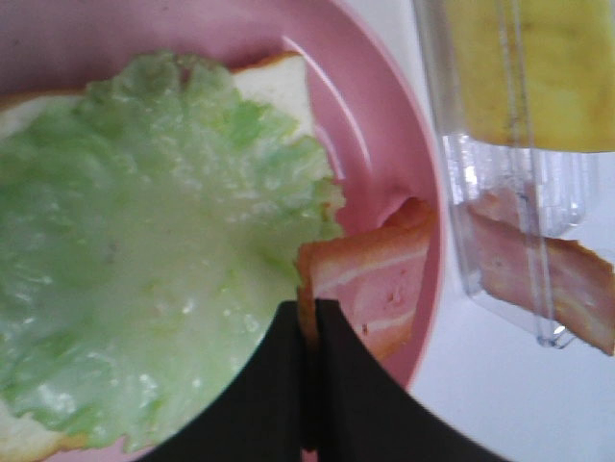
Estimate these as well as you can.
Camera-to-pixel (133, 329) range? 13.6cm
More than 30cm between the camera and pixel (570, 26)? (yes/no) No
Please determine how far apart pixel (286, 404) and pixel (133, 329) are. 7.8cm
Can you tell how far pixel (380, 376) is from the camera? 8.3cm
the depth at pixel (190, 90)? 13.6cm
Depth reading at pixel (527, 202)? 19.9cm
